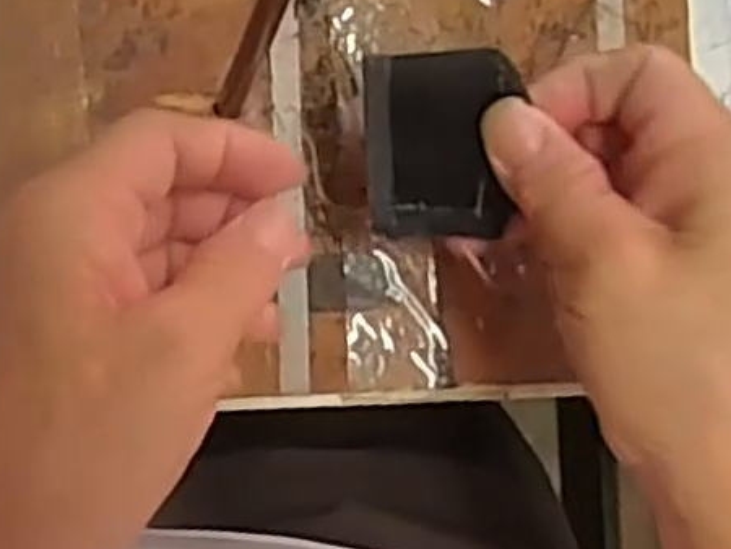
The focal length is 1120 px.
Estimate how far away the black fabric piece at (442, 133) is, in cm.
29.9
